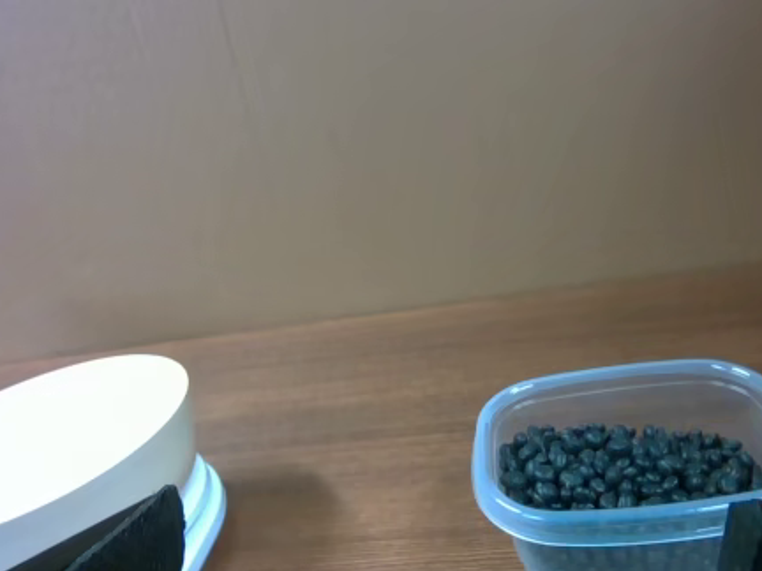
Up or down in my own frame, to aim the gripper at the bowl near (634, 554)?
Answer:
down
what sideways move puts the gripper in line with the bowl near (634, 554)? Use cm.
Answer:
right by 7.6 centimeters
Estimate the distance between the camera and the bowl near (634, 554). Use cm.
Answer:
approx. 25.2 centimeters
